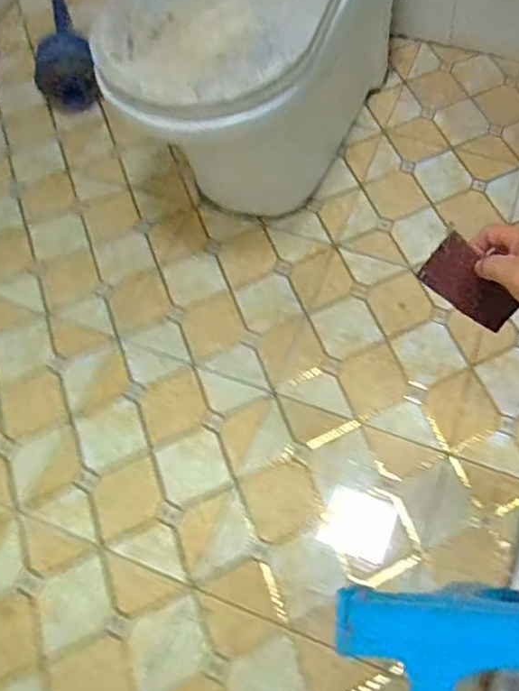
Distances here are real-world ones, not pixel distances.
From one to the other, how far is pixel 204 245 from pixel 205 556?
0.553 meters

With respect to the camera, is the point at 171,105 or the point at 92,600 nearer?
the point at 171,105

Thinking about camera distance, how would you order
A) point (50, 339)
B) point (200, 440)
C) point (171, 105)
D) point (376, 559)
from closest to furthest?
point (171, 105) → point (376, 559) → point (200, 440) → point (50, 339)

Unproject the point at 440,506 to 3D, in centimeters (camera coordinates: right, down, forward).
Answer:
(28.2, 24.3, 102.4)

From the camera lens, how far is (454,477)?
1.032m

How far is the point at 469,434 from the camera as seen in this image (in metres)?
1.050

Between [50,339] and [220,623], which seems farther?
[50,339]

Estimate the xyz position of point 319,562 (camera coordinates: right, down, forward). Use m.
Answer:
(0.096, 0.312, 1.021)

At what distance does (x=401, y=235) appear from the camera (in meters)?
1.213

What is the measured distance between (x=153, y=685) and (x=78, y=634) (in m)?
0.129

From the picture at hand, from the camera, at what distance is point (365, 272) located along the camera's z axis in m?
1.179

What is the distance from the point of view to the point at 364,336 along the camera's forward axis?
1137 millimetres

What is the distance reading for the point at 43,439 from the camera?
1.168 metres

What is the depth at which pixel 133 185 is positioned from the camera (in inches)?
53.21

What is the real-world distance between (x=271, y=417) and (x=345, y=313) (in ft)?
0.739

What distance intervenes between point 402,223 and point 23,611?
0.875 m

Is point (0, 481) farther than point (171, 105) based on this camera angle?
Yes

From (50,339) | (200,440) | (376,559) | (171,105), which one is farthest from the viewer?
(50,339)

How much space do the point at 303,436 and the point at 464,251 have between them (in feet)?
2.015

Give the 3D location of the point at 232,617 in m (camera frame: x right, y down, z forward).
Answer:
(-0.030, 0.375, 1.013)

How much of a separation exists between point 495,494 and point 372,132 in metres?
0.771

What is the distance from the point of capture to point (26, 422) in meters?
1.185

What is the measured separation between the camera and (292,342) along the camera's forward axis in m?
1.152
